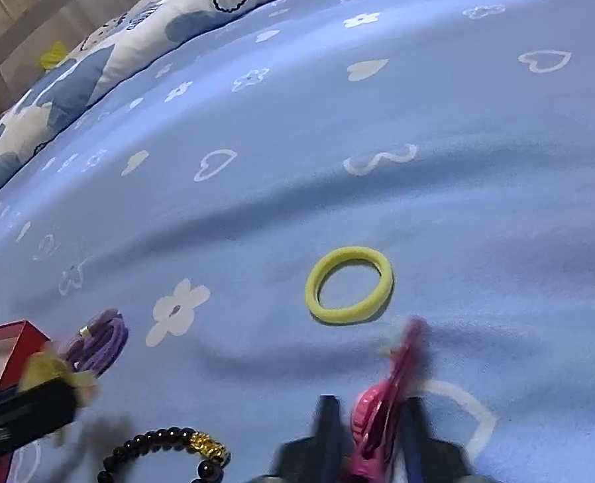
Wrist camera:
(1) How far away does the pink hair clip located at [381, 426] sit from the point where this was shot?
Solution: 0.106 m.
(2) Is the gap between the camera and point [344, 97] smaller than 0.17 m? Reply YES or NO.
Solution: NO.
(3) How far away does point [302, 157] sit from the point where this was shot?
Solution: 0.251 m.
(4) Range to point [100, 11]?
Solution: 1.306 m.
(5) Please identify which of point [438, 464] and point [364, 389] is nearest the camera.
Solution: Point [438, 464].
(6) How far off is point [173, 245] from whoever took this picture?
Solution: 0.253 m.
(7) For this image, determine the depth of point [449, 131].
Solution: 0.202 m.
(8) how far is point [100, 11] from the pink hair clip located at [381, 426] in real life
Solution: 1.767 m.
